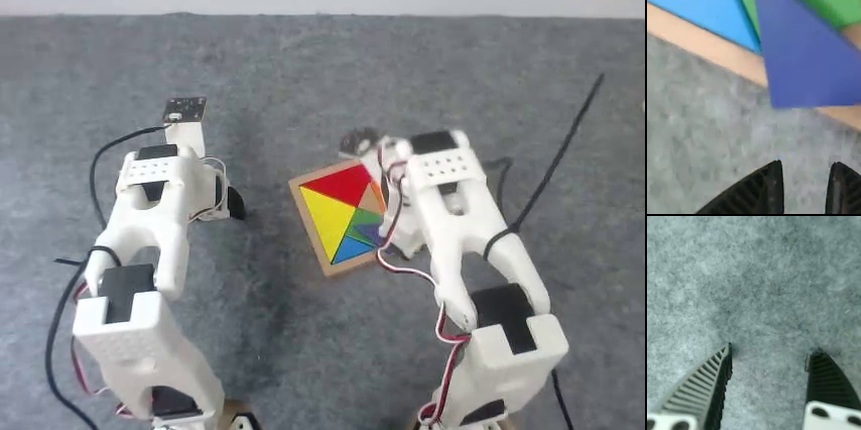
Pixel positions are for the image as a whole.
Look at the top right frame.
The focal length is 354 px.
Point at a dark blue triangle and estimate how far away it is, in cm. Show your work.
Location: (815, 59)
Edge pixels: (771, 101), (834, 28)
Size in pixels = √((834 − 771)² + (101 − 28)²) = 96 px
Real size ≈ 3.3 cm
Depth = focal length × real size ÷ size in pixels = 354 × 3.3 ÷ 96 = 12.2 cm
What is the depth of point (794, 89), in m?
0.121
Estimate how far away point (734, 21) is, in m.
0.119
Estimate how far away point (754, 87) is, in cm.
14.1
